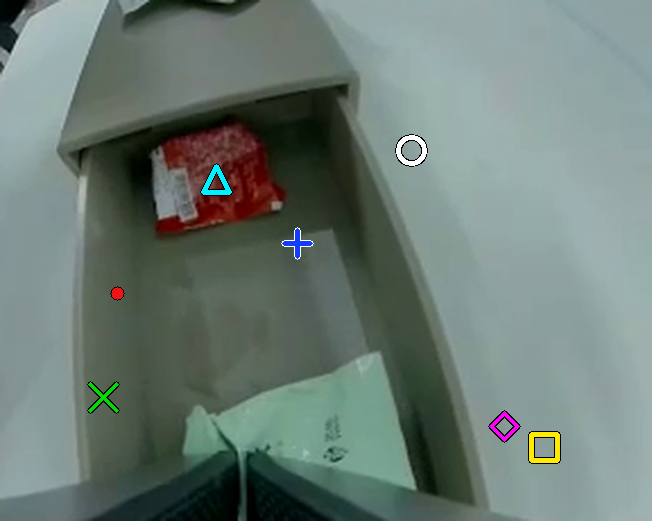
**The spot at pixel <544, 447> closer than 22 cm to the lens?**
Yes.

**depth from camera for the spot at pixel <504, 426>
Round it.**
13 cm.

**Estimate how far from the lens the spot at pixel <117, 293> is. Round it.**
12 cm.

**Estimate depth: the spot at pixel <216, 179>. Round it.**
15 cm.

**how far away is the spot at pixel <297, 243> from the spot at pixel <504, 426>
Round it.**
12 cm.

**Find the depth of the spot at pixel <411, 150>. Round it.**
19 cm.

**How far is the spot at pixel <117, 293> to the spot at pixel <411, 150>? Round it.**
16 cm.

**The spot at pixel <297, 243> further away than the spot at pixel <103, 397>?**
Yes.

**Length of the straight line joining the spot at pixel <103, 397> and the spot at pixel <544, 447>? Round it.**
17 cm.

